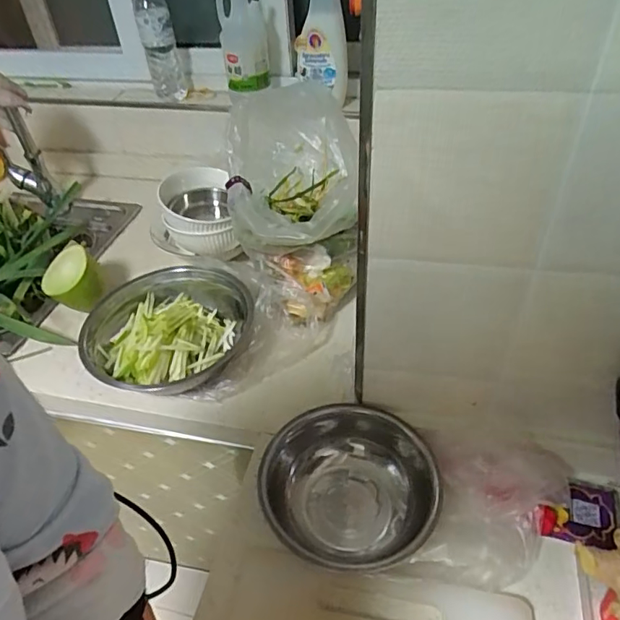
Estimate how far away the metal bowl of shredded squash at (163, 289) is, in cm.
74.2
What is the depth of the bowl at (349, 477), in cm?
56.3
